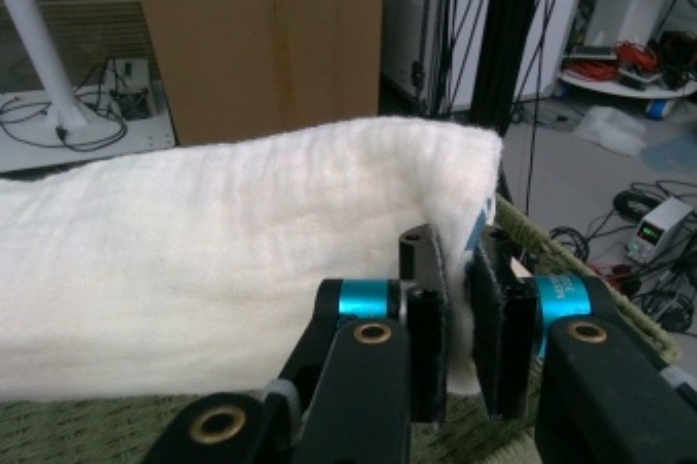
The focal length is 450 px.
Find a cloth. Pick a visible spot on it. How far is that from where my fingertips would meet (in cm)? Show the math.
Where the fingertips would meet: at (440, 272), depth ≈ 11.2 cm
Cloth: at (153, 257), depth ≈ 15.1 cm
Forward = object depth - fingertip depth = 15.1 - 11.2 = 3.9 cm
Right of the fingertips ≈ -9.4 cm
Down from the fingertips ≈ -0.2 cm
Straight-line distance = √(forward² + right² + down²) = √(3.9² + (-9.4)² + (-0.2)²) = 10.2 cm
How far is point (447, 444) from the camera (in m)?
0.28
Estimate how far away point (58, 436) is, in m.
0.27
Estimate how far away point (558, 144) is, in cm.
210.0
